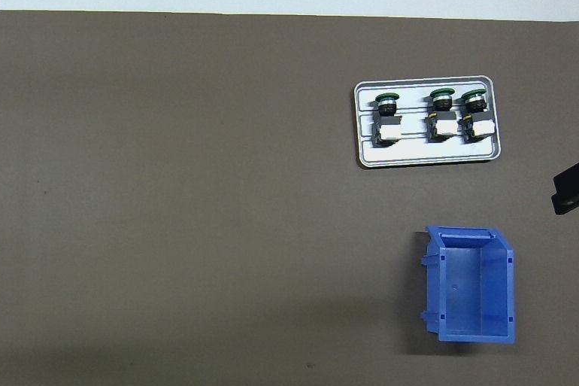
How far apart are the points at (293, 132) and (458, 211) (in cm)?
30.3
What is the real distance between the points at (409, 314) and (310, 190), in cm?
26.0
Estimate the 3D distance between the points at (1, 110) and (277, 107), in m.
0.468
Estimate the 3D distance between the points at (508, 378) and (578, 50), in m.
0.573
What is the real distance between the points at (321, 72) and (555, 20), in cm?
41.6
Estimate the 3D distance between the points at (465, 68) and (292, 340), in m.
0.550
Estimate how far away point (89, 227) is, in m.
0.852
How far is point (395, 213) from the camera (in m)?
0.859
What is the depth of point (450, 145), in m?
0.868
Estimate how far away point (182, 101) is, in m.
0.878
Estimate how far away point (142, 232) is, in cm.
85.5
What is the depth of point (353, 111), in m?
0.877
